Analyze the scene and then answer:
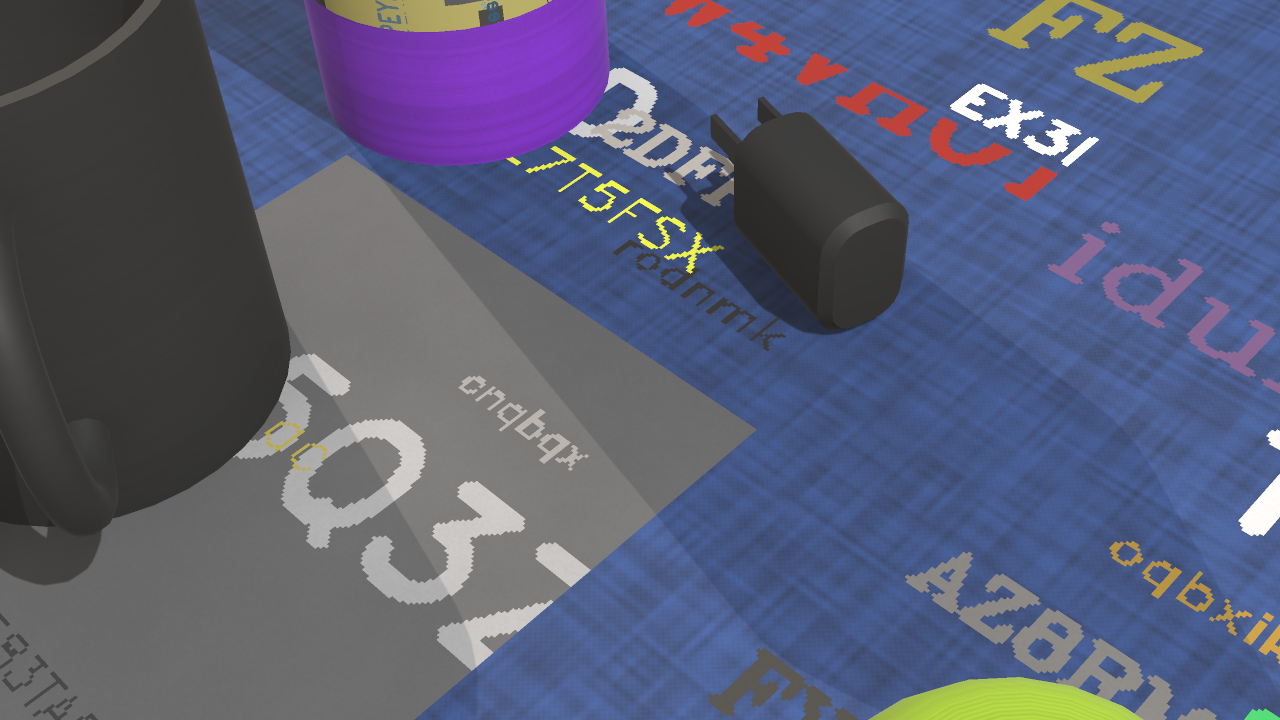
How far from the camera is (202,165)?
0.298 metres

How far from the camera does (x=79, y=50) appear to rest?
0.338 m

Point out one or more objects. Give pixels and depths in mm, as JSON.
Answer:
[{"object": "charger", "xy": [816, 216], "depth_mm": 335}]

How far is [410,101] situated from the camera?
1.269ft

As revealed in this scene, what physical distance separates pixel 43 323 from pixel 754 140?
0.502 ft

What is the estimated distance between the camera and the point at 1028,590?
304 mm

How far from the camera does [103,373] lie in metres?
0.300

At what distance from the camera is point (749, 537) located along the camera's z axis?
31.6 cm

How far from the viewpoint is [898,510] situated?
31.9 centimetres

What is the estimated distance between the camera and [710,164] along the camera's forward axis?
1.299 ft

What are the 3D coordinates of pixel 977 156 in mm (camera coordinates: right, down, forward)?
(83, -50, 394)

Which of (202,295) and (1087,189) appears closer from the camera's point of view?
(202,295)

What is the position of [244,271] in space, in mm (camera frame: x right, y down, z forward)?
(-80, -18, 322)

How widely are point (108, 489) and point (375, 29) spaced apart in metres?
0.135

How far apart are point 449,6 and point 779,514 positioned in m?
0.141

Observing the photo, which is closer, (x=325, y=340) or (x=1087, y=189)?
(x=325, y=340)

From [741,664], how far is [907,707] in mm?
71

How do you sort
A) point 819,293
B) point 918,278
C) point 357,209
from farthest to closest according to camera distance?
point 357,209 > point 918,278 > point 819,293
